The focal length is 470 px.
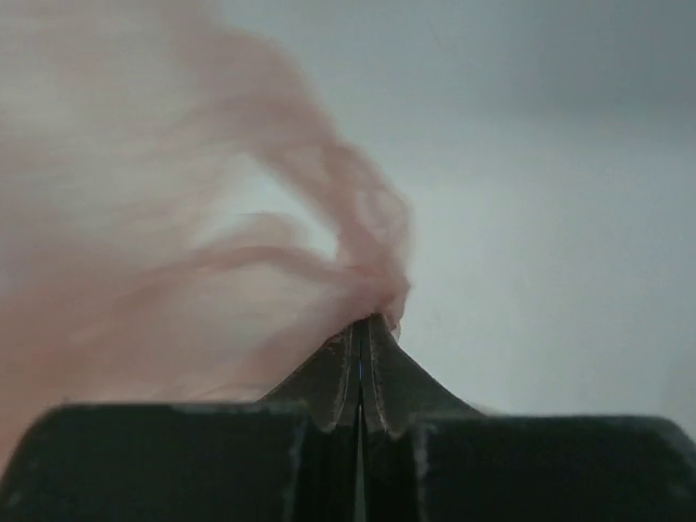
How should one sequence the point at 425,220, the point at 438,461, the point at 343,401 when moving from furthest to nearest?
1. the point at 425,220
2. the point at 343,401
3. the point at 438,461

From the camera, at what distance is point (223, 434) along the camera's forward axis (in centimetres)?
3.2

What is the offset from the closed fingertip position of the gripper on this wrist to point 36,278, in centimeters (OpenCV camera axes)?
(-11.2, -1.1, 1.6)

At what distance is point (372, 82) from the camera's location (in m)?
0.271

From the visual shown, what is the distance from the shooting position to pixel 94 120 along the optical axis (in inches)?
6.84

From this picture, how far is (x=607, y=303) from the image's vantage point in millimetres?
224

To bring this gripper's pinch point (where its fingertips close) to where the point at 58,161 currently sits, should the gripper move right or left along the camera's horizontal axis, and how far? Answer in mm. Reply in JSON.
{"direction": "left", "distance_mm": 107}

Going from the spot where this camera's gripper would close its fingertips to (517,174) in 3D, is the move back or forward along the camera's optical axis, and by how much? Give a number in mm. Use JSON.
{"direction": "forward", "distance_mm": 84}

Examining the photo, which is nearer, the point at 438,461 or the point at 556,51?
the point at 438,461

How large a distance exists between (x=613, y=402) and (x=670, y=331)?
1.94 inches

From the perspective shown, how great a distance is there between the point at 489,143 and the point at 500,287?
7.8cm

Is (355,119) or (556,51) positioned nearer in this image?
(556,51)

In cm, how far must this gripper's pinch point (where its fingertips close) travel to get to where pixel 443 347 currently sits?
15.6

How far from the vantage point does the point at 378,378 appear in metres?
0.087

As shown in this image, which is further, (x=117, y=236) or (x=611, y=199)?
(x=611, y=199)

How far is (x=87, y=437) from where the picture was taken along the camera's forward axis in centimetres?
3.2

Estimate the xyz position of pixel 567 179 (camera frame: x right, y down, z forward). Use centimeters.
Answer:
(10.5, -3.9, 22.0)

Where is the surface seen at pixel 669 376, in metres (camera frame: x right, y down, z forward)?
(0.153, 0.055, 0.215)

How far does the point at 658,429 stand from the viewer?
0.103 ft

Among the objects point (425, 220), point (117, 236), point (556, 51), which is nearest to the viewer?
point (117, 236)

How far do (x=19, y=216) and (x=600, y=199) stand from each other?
0.237m

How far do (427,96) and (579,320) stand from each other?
14.2 cm

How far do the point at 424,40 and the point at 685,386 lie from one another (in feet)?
0.700

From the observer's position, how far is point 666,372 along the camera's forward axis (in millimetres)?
215

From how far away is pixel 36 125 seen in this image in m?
0.169

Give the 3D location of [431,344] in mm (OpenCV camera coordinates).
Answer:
(53, 53, 295)

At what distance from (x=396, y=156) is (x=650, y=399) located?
0.603 feet
